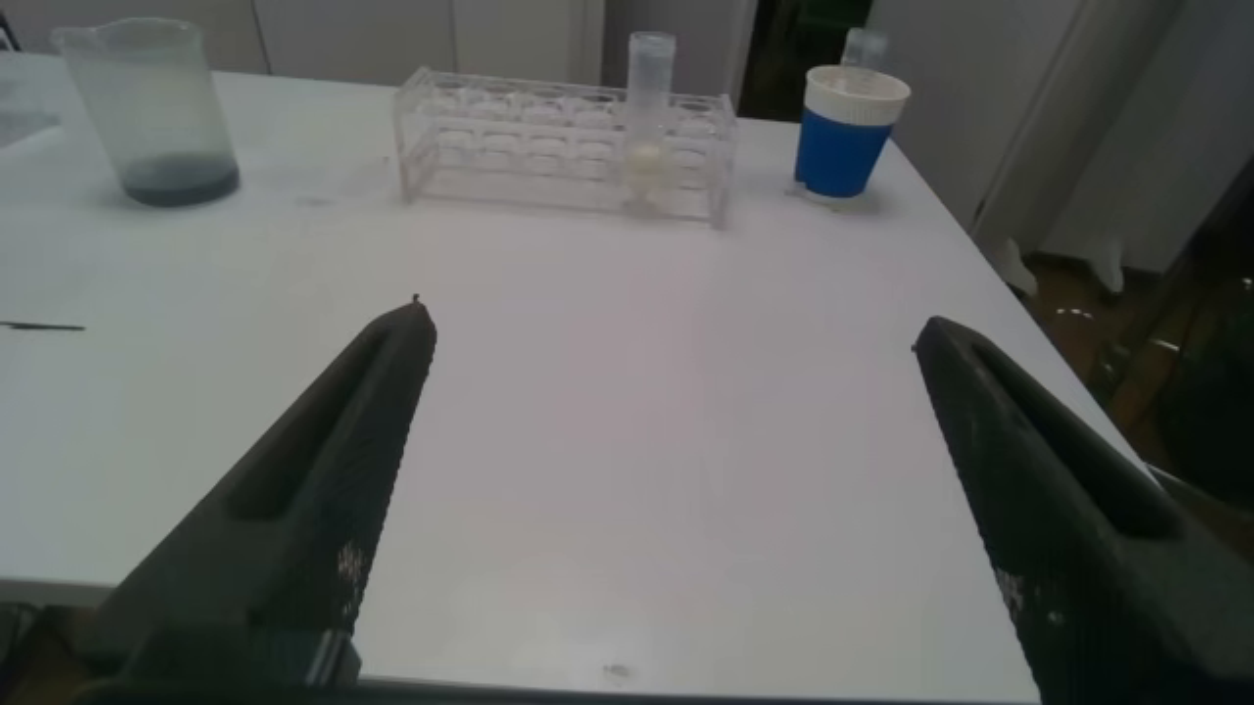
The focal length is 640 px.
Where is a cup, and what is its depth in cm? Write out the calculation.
Pixel: (855, 96)
Opposite edges: (843, 198), (861, 68)
Size in pixels = sqrt((861 - 843)^2 + (198 - 68)^2) = 131 px
True size ≈ 9.9 cm
Depth = focal length * true size / size in pixels = 640 * 9.9 / 131 = 48.4 cm
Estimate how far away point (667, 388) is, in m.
0.34
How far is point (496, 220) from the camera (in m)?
0.46
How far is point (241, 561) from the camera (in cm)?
6.7
